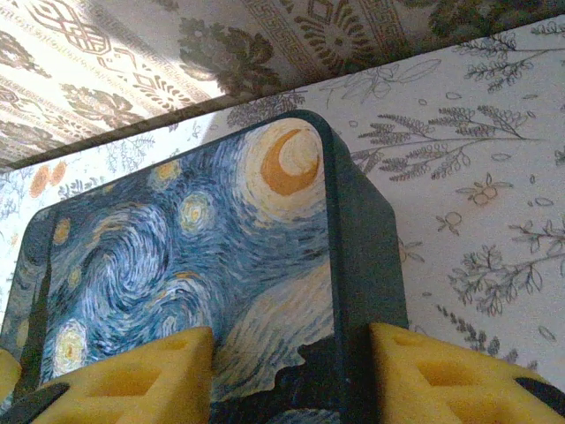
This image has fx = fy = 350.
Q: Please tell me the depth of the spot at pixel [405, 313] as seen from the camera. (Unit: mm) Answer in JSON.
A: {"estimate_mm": 131}
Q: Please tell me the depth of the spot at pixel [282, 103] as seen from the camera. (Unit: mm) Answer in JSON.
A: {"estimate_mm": 209}
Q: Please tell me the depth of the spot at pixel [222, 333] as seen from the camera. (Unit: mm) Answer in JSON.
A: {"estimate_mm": 91}
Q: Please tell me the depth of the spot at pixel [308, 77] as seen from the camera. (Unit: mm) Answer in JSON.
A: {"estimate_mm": 219}
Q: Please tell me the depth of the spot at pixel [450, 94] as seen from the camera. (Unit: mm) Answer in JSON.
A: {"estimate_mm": 154}
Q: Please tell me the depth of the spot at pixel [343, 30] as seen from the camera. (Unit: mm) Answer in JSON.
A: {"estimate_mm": 180}
